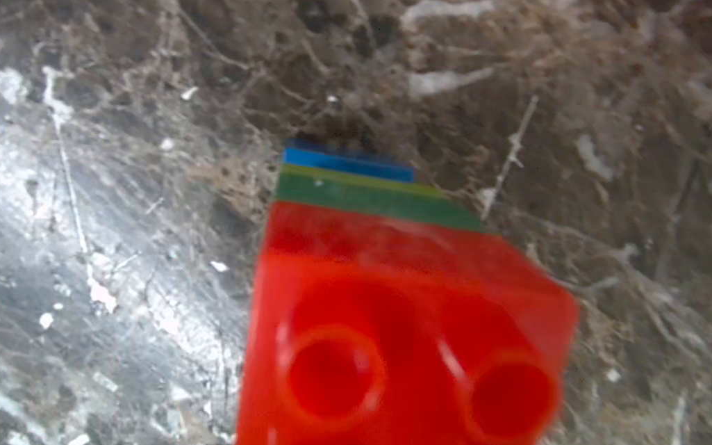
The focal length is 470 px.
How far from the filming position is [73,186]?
11.9cm

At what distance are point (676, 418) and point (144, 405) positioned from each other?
0.17 metres

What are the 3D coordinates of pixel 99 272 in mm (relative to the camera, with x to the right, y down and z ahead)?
(-72, 13, 126)

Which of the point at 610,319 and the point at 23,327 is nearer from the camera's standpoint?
the point at 23,327

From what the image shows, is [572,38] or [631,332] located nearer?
[572,38]

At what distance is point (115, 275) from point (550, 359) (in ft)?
0.38

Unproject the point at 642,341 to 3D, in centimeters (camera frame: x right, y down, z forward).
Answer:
(9.1, 3.5, 15.9)

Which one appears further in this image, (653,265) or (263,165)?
(653,265)

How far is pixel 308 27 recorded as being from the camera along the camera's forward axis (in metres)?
0.12

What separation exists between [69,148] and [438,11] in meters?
0.10

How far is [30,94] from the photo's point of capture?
111 millimetres

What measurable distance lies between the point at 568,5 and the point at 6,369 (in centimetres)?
18.3

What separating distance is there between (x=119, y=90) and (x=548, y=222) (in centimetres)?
12.5

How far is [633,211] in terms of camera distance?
14.6cm

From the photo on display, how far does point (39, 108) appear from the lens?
11.3 centimetres

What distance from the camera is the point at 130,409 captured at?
0.455 feet

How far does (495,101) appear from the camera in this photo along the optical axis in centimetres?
13.1

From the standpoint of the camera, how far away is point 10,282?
123 mm

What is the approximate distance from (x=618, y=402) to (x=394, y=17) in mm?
137

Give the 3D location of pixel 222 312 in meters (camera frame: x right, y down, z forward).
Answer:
(-0.039, 0.024, 0.135)

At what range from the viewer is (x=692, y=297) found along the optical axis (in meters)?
0.16
